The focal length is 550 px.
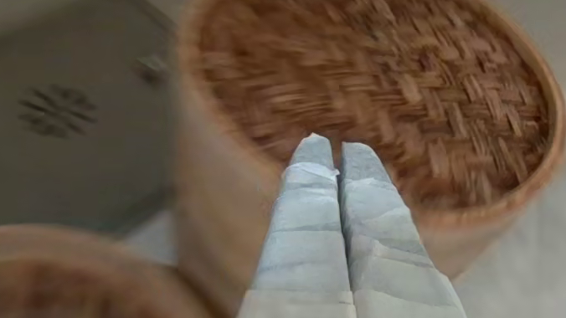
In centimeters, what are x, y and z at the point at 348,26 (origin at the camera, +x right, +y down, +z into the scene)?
(4.8, -9.8, 40.5)

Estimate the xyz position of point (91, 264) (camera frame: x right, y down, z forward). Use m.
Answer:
(-0.131, 0.072, 0.368)

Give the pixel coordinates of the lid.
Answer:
[374,70]

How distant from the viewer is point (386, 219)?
0.329ft

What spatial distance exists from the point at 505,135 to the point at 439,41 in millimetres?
91

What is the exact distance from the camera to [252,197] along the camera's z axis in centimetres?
31.3

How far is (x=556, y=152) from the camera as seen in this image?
1.071ft

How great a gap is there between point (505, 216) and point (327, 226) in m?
0.231

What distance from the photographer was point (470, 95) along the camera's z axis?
1.227 ft

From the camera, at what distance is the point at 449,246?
307 mm

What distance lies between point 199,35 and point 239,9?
0.043 metres

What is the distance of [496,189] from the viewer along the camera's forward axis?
333 millimetres

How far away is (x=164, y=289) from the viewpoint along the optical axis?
35.4 cm

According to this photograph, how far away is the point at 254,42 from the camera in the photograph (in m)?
0.380

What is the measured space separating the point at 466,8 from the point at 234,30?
0.589 feet
